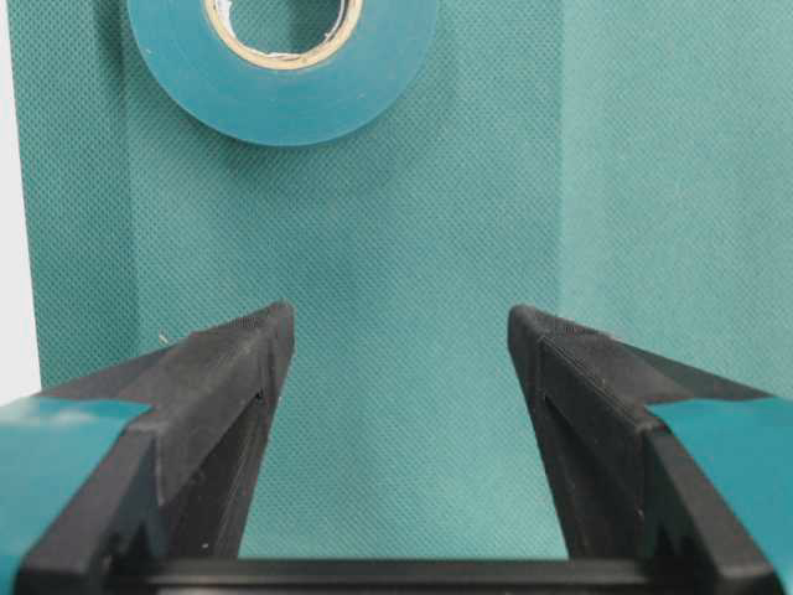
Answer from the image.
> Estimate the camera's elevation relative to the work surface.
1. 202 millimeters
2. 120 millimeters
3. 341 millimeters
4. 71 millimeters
1. 202 millimeters
